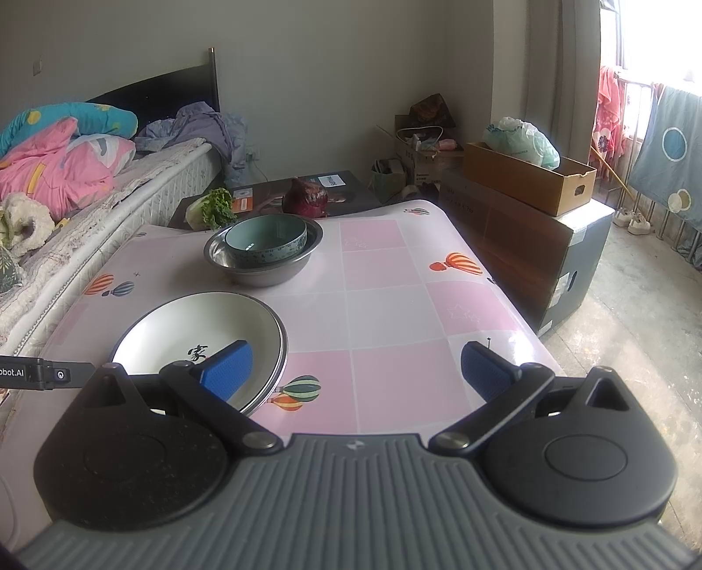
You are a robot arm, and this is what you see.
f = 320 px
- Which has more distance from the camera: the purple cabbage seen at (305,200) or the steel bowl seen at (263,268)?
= purple cabbage
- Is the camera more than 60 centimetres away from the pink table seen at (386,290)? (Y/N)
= N.
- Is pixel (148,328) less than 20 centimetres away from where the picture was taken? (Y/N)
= N.
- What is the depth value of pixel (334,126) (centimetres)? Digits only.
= 183.2
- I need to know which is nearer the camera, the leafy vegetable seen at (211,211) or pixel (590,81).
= leafy vegetable seen at (211,211)
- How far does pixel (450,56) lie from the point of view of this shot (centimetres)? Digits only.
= 150.9
